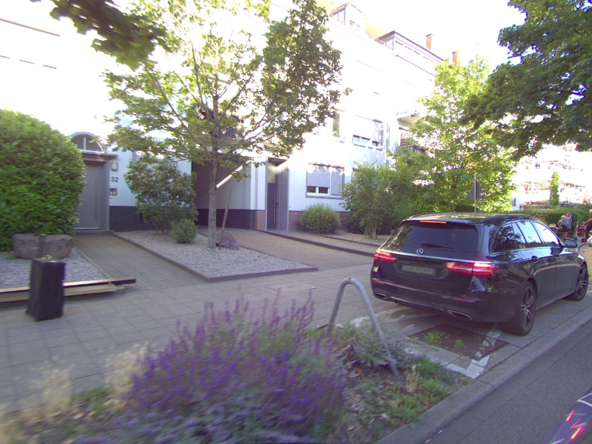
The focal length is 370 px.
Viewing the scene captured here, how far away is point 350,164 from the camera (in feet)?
66.8

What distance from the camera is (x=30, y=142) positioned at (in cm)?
856

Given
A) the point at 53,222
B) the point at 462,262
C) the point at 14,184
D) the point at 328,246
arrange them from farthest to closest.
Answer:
the point at 328,246 > the point at 53,222 > the point at 14,184 > the point at 462,262

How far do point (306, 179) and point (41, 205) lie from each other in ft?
38.6

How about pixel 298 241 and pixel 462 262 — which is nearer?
pixel 462 262

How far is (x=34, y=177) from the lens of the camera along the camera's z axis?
8.47 meters

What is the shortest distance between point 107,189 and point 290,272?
26.5ft

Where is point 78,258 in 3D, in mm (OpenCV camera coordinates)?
(-4777, 781, 8061)

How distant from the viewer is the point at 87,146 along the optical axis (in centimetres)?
1237

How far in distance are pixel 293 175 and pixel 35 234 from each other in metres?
11.5

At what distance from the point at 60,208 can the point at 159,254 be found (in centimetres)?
257

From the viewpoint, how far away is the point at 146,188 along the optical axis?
38.9ft

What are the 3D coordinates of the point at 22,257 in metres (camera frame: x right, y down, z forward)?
(-5.65, 0.71, 7.59)

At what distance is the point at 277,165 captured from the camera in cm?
1805

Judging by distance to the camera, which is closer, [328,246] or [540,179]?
[328,246]

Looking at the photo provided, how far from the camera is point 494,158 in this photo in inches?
710

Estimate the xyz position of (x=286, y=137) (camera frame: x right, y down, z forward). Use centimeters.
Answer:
(-24, -198, 892)

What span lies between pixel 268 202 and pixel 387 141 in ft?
30.2

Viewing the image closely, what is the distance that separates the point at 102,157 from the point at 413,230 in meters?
11.4

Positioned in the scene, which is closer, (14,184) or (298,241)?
(14,184)

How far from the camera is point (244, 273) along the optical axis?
756 cm

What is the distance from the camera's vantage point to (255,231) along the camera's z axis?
1577cm

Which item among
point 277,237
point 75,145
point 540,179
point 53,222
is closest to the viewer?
point 53,222
